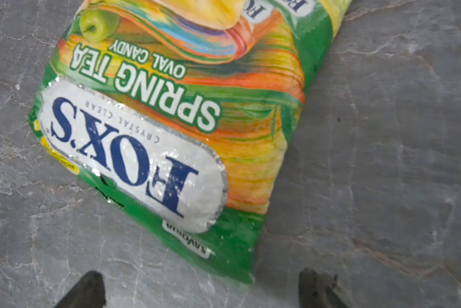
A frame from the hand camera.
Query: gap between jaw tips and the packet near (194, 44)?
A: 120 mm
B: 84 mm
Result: B: 84 mm
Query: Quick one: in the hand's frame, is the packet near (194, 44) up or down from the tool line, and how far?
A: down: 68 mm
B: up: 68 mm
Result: B: up: 68 mm
